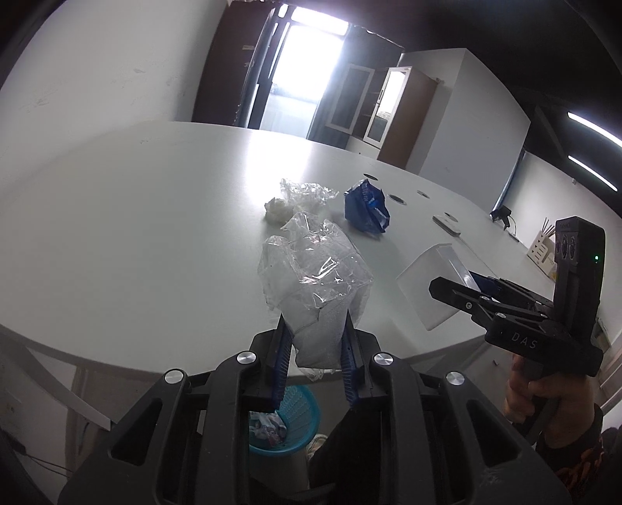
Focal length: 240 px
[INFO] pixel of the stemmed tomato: no stemmed tomato visible
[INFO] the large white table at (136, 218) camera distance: 27 cm
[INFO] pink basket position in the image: not in the image
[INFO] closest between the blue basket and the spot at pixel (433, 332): the spot at pixel (433, 332)
